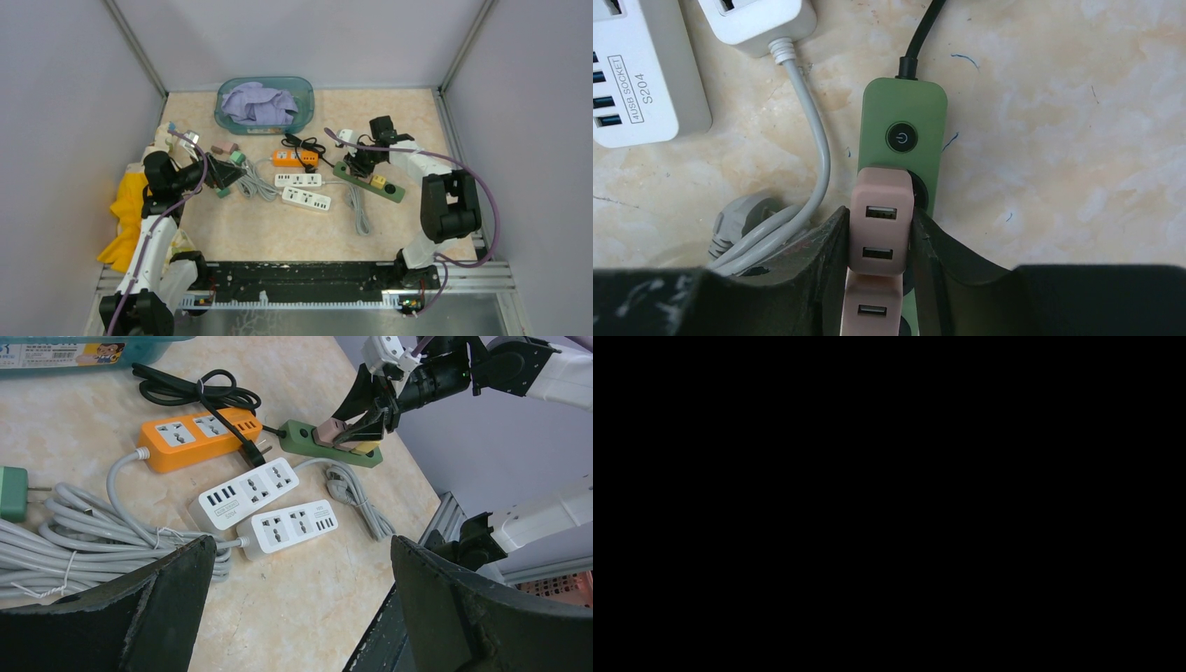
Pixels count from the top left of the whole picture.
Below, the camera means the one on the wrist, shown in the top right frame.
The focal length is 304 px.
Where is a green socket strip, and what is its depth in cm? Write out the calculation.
Pixel: (904, 112)
Edge pixels: (859, 141), (941, 149)
Span in the image = √((941 − 859)² + (149 − 141)²) = 82 px
Actual span ≈ 4.5 cm
Depth = focal length × actual span / span in the image = 304 × 4.5 / 82 = 16.7 cm
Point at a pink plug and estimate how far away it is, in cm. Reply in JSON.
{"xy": [881, 234], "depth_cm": 12.5}
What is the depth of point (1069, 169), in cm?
20.0
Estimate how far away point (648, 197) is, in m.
0.198
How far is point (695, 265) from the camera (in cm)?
20.9
